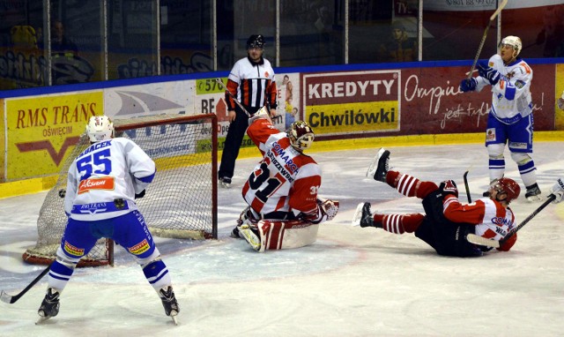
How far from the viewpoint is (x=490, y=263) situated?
52.5 feet

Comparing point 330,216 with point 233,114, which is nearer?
point 330,216

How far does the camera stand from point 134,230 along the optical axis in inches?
498

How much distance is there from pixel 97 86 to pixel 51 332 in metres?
10.6

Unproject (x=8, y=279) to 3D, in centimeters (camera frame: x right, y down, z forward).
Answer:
(-194, 78, 1532)

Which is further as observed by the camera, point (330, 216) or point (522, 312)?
point (330, 216)

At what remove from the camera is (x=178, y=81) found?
24.9m

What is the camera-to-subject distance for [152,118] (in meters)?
21.5

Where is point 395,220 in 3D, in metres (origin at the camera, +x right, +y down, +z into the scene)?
(0.89, 0.40, 16.94)

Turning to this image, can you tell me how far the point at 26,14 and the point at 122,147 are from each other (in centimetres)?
1018

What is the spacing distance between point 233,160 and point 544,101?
796cm

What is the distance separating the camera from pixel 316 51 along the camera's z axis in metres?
28.9

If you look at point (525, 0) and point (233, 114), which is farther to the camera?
point (525, 0)

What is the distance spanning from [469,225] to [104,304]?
128 inches

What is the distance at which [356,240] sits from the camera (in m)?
17.7

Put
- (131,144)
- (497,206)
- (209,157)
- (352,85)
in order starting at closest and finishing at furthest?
(131,144)
(497,206)
(209,157)
(352,85)

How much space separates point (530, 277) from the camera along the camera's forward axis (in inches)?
602

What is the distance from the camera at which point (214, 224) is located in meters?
17.7

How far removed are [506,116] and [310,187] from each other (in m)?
4.76

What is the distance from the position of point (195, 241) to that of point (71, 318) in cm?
435

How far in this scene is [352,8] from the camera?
29058 millimetres

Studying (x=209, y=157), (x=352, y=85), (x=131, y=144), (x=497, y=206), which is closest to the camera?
(x=131, y=144)

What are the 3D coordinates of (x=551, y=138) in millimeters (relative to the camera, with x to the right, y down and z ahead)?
(3618, -409, 29015)
